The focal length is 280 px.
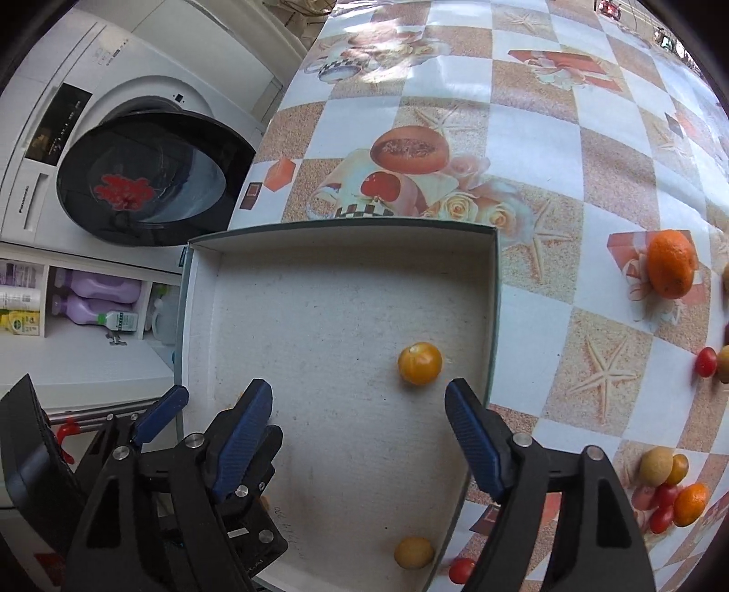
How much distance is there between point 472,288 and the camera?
0.138 metres

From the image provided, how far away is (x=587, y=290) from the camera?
0.376 ft

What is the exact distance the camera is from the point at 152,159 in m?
0.328

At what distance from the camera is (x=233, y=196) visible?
533 millimetres

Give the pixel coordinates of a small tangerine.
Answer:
(690, 503)

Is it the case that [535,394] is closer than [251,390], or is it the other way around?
[251,390]

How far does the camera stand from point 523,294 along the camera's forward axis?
130mm

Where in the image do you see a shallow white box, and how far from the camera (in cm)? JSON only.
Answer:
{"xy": [319, 242], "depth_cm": 16.5}

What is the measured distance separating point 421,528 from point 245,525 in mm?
109

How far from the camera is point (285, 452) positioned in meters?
0.173

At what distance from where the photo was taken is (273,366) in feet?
0.592

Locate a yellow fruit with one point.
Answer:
(413, 552)

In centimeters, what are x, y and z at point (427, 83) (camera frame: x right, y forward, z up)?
(5.2, 15.4, 17.1)

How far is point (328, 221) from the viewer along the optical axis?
0.140 meters

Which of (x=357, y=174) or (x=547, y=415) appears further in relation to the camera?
(x=357, y=174)

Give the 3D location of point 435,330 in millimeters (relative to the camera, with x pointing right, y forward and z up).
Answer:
(41, 144, -10)

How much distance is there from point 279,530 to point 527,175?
1.022 ft

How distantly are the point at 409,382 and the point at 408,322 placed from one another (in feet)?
0.108

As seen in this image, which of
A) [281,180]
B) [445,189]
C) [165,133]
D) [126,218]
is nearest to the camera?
[445,189]

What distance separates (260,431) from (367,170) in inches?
6.37

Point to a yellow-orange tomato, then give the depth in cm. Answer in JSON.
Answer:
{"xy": [419, 363], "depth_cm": 13.4}
